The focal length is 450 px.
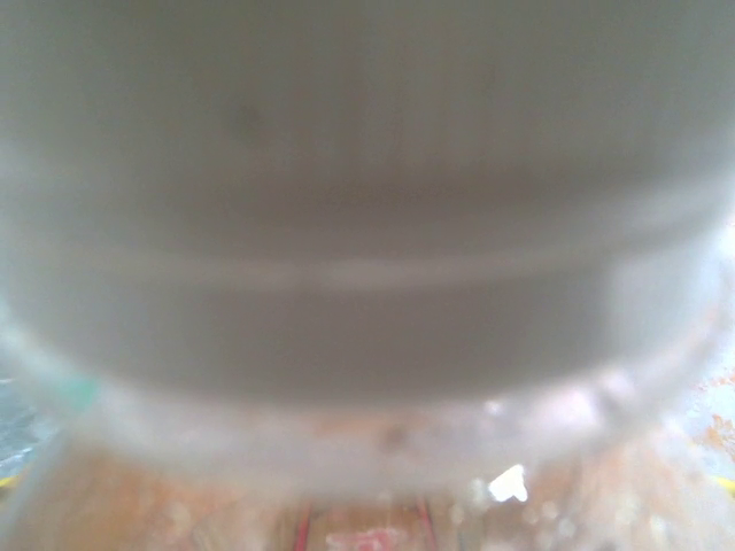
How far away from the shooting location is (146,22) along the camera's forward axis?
0.343ft

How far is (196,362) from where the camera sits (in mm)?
147

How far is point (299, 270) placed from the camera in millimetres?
136

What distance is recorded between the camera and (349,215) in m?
0.135

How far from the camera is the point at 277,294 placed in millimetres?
138
